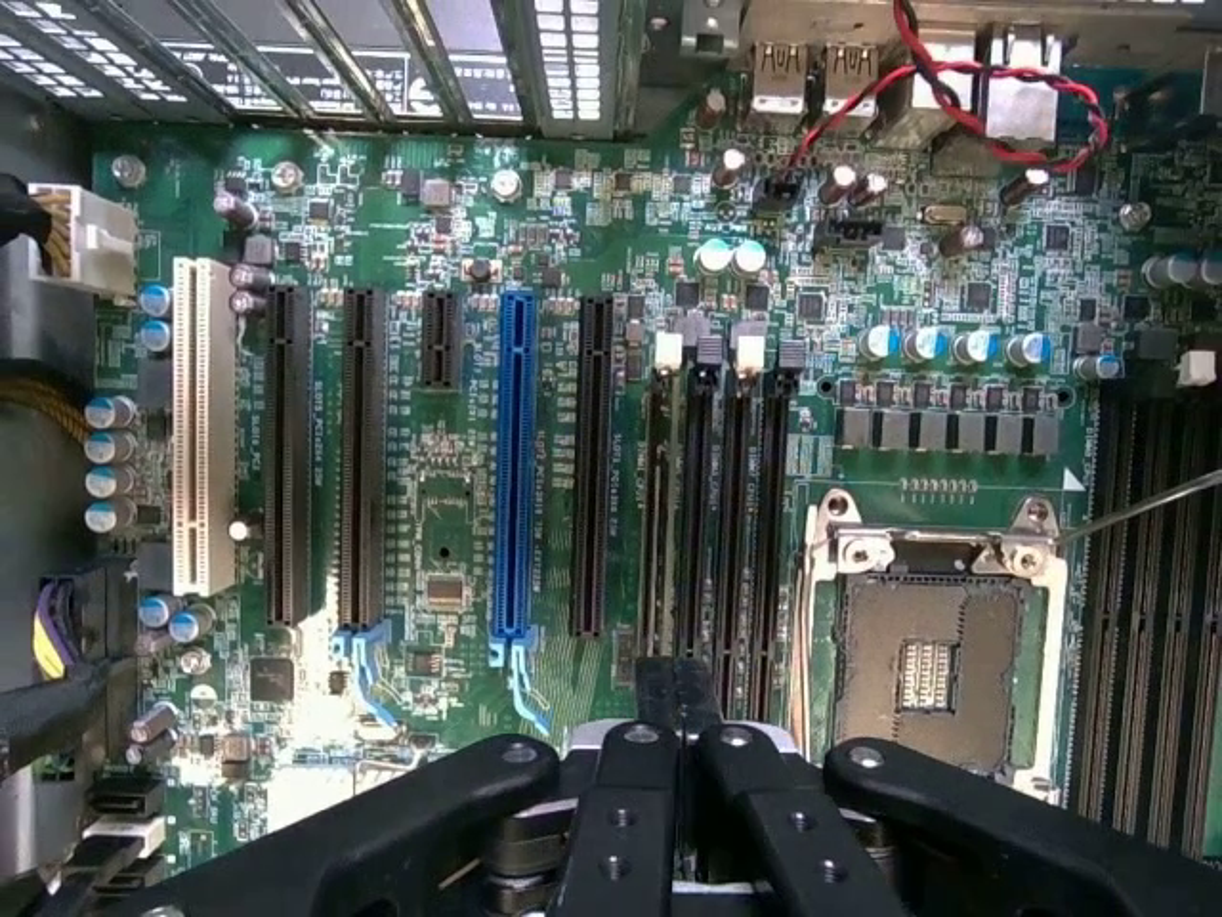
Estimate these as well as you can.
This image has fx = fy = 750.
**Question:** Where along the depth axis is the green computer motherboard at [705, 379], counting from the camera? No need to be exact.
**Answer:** About 0.19 m.

